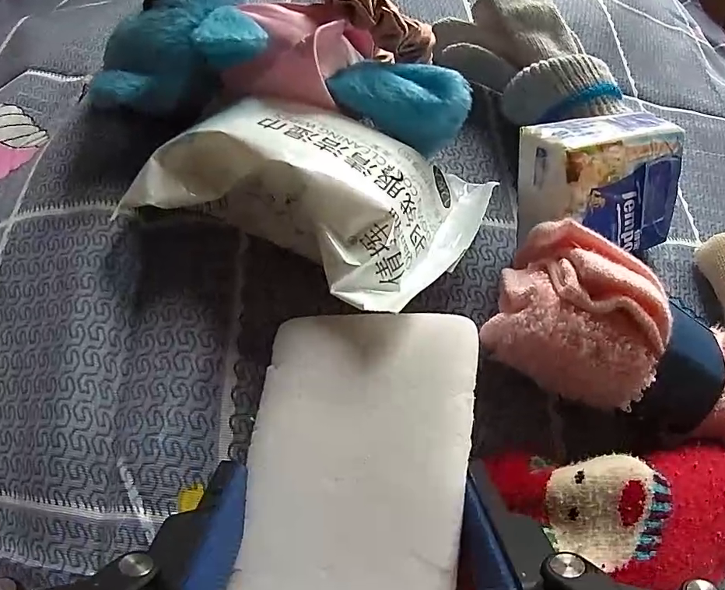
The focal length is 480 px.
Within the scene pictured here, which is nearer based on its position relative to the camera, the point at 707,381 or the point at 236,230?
the point at 707,381

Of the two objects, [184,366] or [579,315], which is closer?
[579,315]

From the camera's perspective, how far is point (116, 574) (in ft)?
0.216

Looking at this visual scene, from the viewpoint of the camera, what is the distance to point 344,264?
13.2 centimetres

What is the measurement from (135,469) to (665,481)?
150 mm

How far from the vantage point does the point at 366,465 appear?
0.107 metres

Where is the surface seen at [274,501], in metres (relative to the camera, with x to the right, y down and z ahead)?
(-0.021, 0.050, 0.108)

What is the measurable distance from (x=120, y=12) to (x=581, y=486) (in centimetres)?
34.5

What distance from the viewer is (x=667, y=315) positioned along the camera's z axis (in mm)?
115

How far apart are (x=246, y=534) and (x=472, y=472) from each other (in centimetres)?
5.8

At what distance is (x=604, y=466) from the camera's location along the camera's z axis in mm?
101

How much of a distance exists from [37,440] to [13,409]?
0.016 metres

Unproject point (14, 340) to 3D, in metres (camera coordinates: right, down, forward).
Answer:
(-0.122, 0.013, 0.136)

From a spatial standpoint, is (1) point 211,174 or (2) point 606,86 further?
(2) point 606,86

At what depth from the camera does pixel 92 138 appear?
6.84 inches

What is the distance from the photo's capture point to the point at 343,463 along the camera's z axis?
109 millimetres

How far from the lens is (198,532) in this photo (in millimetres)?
84
